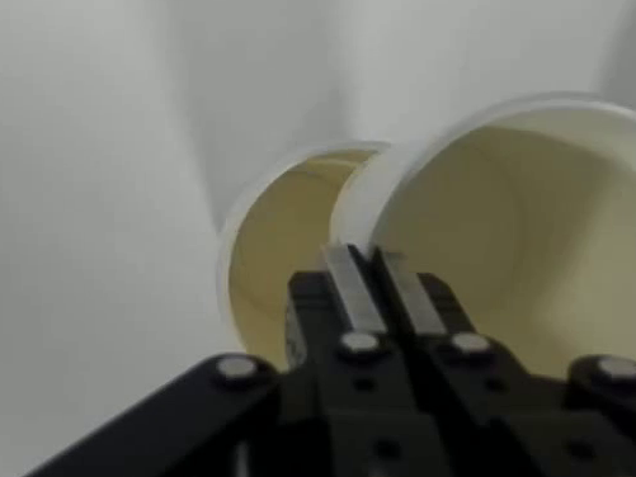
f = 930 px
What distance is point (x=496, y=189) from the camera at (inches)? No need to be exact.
10 inches.
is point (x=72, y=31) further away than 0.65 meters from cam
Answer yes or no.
No.
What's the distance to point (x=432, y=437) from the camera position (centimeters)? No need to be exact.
11 centimeters.
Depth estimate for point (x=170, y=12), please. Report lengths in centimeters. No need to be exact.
34 centimeters.
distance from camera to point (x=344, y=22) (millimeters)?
344 millimeters.
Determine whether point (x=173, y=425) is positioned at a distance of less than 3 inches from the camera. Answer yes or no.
No.
